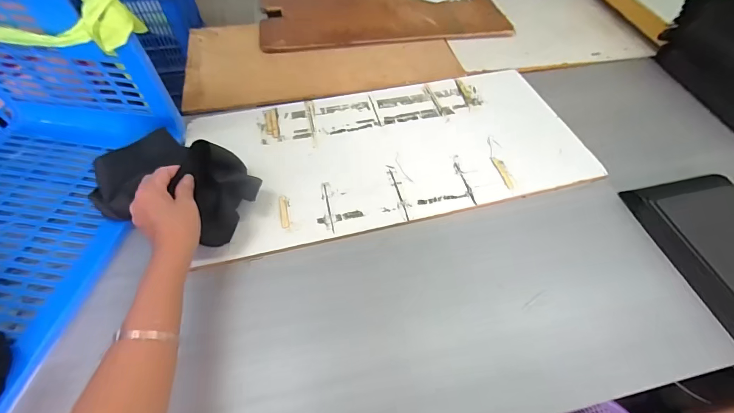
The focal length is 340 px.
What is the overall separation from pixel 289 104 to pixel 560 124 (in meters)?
0.515

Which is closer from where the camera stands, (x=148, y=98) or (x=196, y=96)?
(x=148, y=98)

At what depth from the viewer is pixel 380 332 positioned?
1.623 feet

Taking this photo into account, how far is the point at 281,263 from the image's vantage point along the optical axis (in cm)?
47.8

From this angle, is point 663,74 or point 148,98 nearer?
point 148,98

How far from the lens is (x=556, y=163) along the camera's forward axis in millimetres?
588

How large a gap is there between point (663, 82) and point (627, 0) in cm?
29.1

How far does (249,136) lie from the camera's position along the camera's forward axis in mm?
610

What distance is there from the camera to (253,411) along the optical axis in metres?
0.416

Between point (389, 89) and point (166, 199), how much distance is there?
46.9cm

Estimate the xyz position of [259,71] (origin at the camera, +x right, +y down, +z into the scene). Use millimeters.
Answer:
(-227, -285, 723)

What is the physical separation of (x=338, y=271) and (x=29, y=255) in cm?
42.0

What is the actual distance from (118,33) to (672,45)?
101.8cm

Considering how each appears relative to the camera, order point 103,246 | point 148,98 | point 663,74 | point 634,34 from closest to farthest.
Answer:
point 103,246 < point 148,98 < point 663,74 < point 634,34

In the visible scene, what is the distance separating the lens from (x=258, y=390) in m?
0.427

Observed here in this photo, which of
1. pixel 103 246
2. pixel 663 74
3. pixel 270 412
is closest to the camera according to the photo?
pixel 270 412

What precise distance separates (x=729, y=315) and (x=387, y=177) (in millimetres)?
482

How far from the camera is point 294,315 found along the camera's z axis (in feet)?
1.539

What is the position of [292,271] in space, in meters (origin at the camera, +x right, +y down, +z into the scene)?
(-0.104, 0.091, 0.478)

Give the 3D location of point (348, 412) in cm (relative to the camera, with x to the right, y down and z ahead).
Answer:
(-2.5, 27.2, 45.3)

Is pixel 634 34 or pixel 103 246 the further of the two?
pixel 634 34

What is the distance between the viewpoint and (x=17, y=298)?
17.26 inches

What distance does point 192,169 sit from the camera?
1.515ft
